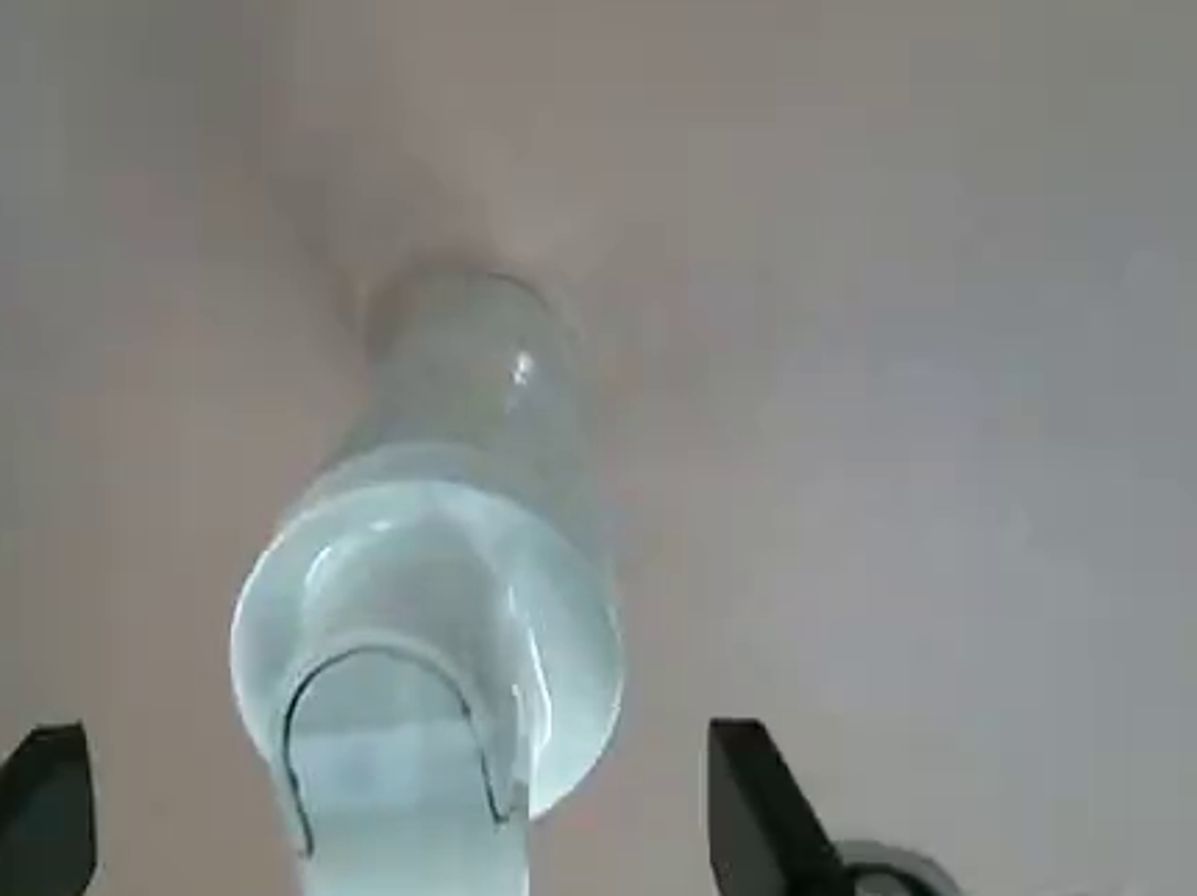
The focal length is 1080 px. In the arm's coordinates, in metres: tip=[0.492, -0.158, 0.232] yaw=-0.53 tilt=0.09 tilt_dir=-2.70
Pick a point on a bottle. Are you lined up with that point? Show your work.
Bottle: at (424, 635)
Going straight down, the gripper lands at: (409, 732)
Offset right in the picture ≈ 0.004 m
Offset up in the picture ≈ 0.022 m
Picture right, in the arm's axes = (cos(yaw), sin(yaw)) = (cos(-0.53), sin(-0.53)) = (0.863, -0.506)
Picture up, in the arm's axes = (-sin(yaw), cos(yaw)) = (0.506, 0.863)
Move = offset right * picture right + offset up * picture up = 0.004 * (0.863, -0.506) + 0.022 * (0.506, 0.863) = (0.015, 0.017) m
New position = tip + move = (0.492, -0.158) + (0.015, 0.017) = (0.507, -0.141) m
Distance to move = sqrt(0.015^2 + 0.017^2) = 0.023 m
Lined up (within 0.02 m)? 0.023 >= 0.02, so no
